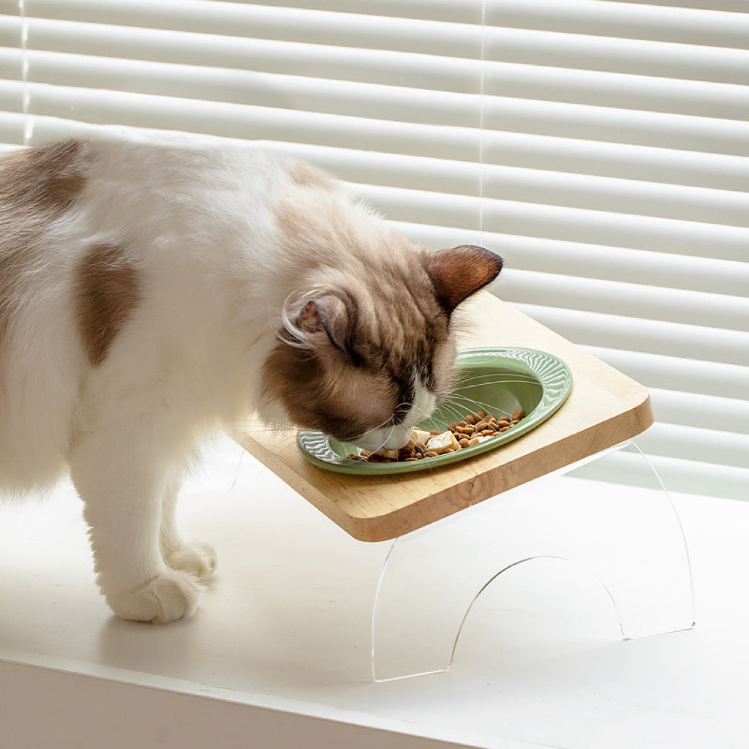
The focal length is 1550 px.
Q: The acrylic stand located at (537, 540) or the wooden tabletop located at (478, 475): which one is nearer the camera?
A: The wooden tabletop.
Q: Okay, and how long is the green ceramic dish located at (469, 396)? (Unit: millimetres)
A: ~140 mm.
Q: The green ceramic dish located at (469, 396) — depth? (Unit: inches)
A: ~32.4 in.
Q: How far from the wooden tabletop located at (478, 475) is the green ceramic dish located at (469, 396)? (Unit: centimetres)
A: ~11.5 cm.
